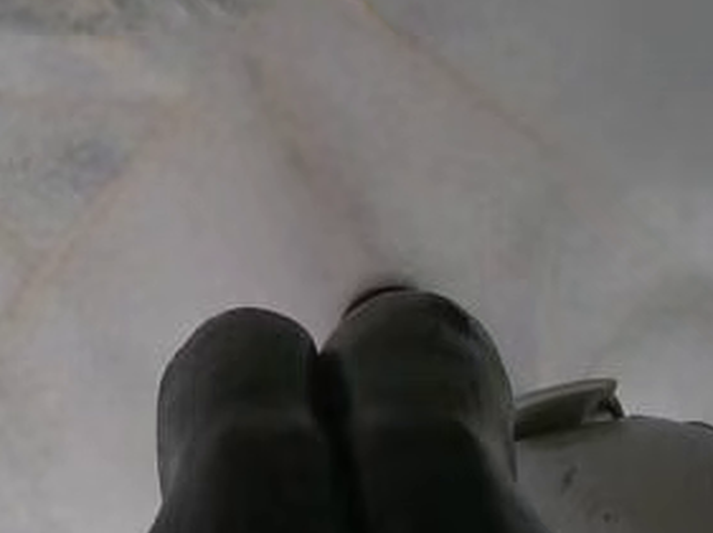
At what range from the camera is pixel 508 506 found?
0.07 metres

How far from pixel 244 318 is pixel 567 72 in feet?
1.83

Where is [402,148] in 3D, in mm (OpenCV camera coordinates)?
(25, -69, 619)

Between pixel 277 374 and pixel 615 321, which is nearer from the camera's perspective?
pixel 277 374

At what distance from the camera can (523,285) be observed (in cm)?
62.1

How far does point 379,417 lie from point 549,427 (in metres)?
0.28

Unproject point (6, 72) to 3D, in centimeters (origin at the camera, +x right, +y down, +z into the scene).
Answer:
(-21.2, -11.7, 61.2)

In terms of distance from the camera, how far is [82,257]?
2.014 ft

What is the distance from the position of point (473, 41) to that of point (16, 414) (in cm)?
35.4

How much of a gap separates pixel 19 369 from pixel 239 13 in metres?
0.25

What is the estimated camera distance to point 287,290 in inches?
24.25

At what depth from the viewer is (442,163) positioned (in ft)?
2.04

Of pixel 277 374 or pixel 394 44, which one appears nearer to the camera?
pixel 277 374

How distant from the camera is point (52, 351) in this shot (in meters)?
0.61

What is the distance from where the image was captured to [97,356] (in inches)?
24.19

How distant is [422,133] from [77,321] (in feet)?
0.77

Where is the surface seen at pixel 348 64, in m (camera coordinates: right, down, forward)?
(-0.006, -0.118, 0.618)

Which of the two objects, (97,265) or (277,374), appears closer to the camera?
(277,374)

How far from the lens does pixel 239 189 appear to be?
0.61 metres

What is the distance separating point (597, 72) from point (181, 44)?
24.4cm

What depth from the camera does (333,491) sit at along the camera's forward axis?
0.224 ft
